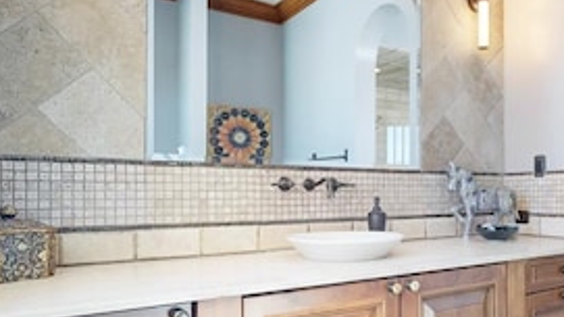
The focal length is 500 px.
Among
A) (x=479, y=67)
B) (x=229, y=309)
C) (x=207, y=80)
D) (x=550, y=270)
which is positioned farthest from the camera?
(x=479, y=67)

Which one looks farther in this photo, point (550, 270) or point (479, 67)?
point (479, 67)

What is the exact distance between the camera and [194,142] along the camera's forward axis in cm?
182

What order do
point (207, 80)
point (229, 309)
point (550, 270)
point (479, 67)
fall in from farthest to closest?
1. point (479, 67)
2. point (207, 80)
3. point (550, 270)
4. point (229, 309)

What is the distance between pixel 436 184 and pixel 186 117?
1075 millimetres

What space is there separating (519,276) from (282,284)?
33.1 inches

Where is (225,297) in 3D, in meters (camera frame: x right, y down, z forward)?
(-0.10, 0.30, 1.13)

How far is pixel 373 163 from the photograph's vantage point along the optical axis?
2.08m

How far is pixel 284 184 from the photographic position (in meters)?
1.89

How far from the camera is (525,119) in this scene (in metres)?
2.19

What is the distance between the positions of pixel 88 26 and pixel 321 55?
0.78m

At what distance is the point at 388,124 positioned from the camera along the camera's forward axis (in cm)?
213

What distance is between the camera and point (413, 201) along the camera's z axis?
2.11 meters

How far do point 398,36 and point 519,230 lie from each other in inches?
41.7

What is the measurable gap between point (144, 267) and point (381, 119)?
1099mm

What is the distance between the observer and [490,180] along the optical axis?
2253 millimetres

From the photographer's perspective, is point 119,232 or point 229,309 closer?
point 229,309

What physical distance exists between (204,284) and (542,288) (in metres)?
1.14

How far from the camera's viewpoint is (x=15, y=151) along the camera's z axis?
1644mm

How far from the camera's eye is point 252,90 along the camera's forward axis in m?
1.93

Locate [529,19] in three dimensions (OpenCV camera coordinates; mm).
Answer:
(1182, -667, 2184)

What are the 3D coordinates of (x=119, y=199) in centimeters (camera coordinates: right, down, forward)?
(-45, 13, 171)

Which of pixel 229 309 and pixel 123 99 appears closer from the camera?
pixel 229 309
